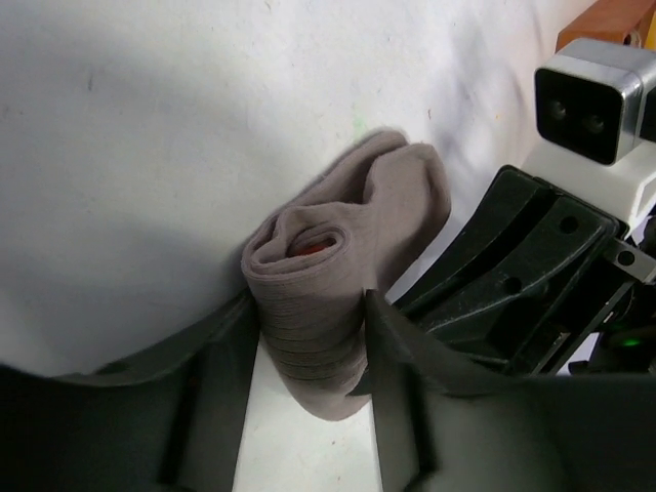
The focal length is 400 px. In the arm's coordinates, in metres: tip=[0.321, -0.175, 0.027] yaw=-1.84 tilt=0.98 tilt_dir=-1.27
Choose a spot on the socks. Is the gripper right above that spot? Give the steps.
Socks: pixel (320, 309)
Spot straight below the gripper: (310, 296)
Gap right in the picture ≈ -0.008 m (as if seen from straight overhead; perspective puts the point's pixel right of the landing spot)
Gap up in the picture ≈ 0.002 m
Picture right, in the arm's axes = (cos(yaw), sin(yaw)) = (cos(-1.84), sin(-1.84)) = (-0.266, -0.964)
Picture up, in the arm's axes = (-sin(yaw), cos(yaw)) = (0.964, -0.266)
Move = gap right × picture right + gap up × picture up = -0.008 × (-0.266, -0.964) + 0.002 × (0.964, -0.266) = (0.004, 0.007) m
Goal = tip + move = (0.321, -0.175) + (0.004, 0.007) = (0.325, -0.168) m
Length of the move = √(0.004² + 0.007²) = 0.008 m
Lined up (within 0.02 m)? 0.008 < 0.02, so yes
